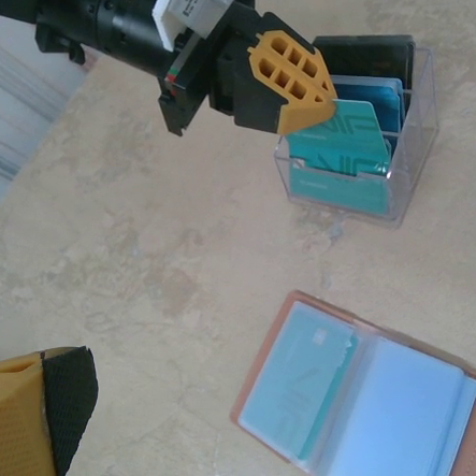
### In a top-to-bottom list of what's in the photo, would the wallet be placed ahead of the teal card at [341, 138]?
no

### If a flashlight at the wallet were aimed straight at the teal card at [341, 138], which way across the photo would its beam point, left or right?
left

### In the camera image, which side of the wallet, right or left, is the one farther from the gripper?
right

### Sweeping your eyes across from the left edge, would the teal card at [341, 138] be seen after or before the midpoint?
after

